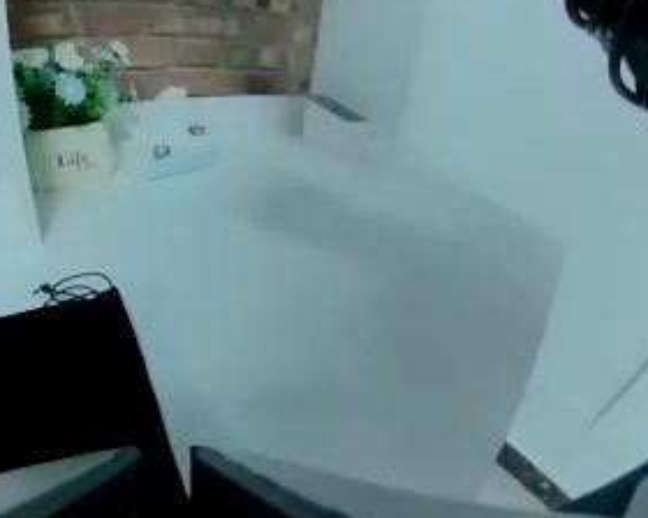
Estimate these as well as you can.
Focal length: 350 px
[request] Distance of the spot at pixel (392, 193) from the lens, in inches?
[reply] Approximately 23.2 inches.
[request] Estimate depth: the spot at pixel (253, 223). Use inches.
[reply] Approximately 15.2 inches.
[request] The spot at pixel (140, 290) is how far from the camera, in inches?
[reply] Approximately 9.6 inches.
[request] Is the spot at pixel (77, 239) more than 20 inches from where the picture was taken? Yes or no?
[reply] No.
